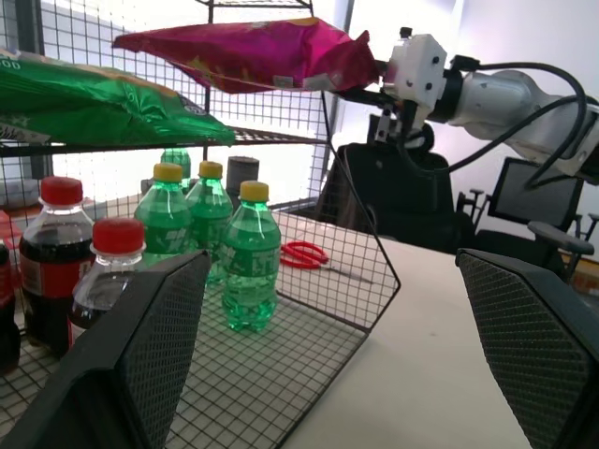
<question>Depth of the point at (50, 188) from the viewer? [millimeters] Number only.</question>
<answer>275</answer>
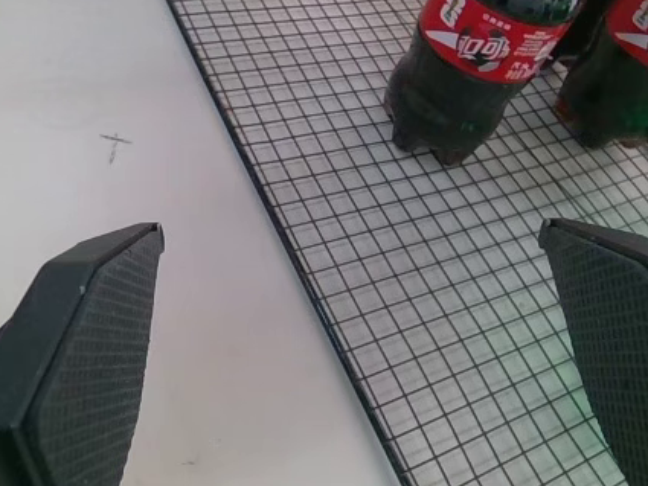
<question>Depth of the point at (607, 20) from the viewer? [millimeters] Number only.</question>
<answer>320</answer>
